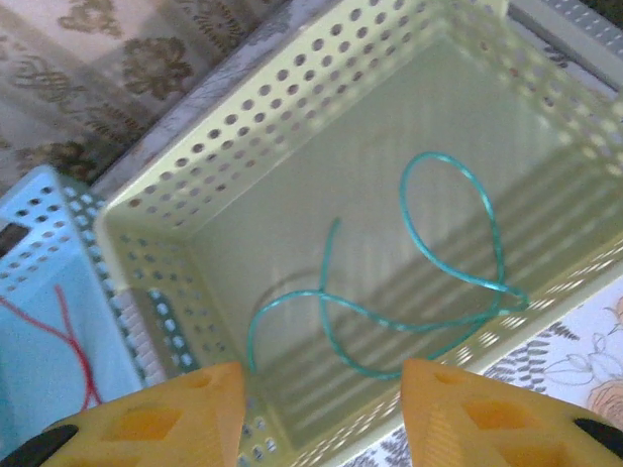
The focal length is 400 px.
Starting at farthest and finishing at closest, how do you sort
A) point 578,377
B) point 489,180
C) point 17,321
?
point 17,321, point 489,180, point 578,377

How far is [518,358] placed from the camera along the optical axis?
23.3cm

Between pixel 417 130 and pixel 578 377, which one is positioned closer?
pixel 578 377

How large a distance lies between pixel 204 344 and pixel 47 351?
0.19 metres

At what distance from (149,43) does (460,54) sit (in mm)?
265

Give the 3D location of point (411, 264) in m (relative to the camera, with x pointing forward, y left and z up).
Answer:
(0.264, -0.067, -0.021)

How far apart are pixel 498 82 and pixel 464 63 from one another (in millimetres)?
29

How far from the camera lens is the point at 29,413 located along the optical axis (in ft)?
1.15

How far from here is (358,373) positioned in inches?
10.30

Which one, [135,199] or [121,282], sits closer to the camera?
[121,282]

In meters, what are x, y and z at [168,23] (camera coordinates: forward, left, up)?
(0.346, 0.126, 0.185)

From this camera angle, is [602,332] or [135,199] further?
[135,199]

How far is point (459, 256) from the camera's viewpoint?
0.835 feet

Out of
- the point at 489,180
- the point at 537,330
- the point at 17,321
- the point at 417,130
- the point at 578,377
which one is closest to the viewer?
the point at 537,330

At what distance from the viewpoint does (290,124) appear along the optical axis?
0.29 metres

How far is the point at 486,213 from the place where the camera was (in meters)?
0.25

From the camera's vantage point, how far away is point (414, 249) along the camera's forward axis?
0.27 m

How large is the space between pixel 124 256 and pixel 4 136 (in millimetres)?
193

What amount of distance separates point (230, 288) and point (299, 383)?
89 millimetres

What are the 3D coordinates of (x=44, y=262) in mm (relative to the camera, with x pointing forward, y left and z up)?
(365, 246, -27)

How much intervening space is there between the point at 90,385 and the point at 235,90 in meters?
0.27

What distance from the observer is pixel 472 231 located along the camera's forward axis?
25.5cm

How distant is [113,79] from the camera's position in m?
0.35
